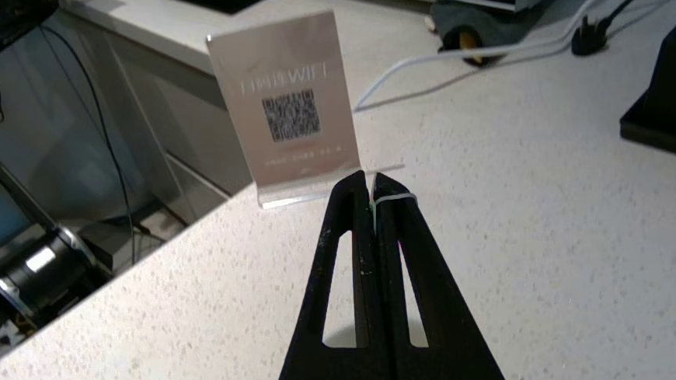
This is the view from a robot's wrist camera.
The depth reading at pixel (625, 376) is 29.0 centimetres.
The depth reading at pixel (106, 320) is 37.5 centimetres.
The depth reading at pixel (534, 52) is 56.8 centimetres.
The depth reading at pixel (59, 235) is 100.7 centimetres.
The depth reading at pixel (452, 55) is 55.7 centimetres.
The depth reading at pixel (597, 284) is 33.9 centimetres.
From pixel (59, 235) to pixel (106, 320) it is 74.2 centimetres.
